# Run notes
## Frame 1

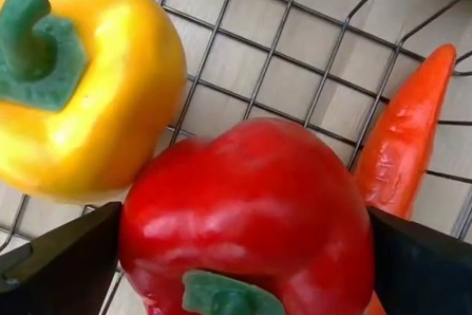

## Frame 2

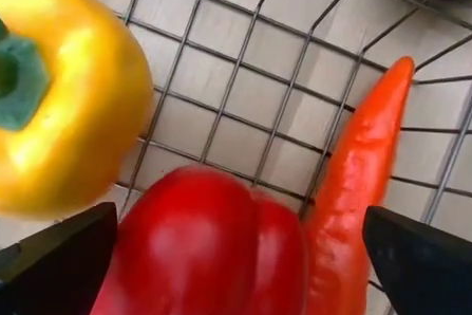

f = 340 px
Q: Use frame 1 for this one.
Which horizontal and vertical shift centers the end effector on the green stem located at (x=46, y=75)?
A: 0.050 m left and 0.047 m up
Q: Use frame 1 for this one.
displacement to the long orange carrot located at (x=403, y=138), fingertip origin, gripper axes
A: 0.078 m right, 0.015 m up and 0.046 m forward
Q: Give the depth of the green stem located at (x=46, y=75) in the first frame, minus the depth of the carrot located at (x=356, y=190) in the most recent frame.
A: -0.062 m
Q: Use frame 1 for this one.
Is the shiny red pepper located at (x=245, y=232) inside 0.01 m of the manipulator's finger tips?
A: no
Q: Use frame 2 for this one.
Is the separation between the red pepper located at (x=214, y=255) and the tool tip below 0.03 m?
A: yes
